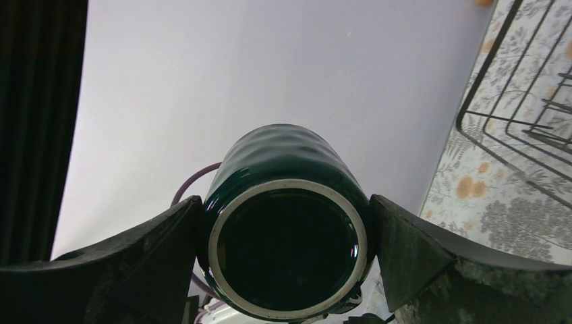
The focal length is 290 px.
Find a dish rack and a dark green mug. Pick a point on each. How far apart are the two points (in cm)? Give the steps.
Dish rack: pixel (515, 121), depth ≈ 46.2 cm
Dark green mug: pixel (284, 256), depth ≈ 12.9 cm
Gap in the image plane ≈ 38.2 cm
Depth gap = 46.2 - 12.9 = 33.3 cm
Straight-line distance = √(gap in the image plane² + depth gap²) = √(38.2² + 33.3²) = 50.7 cm
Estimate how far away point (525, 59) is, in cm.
48.2
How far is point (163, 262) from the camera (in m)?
0.098
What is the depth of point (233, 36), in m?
0.721
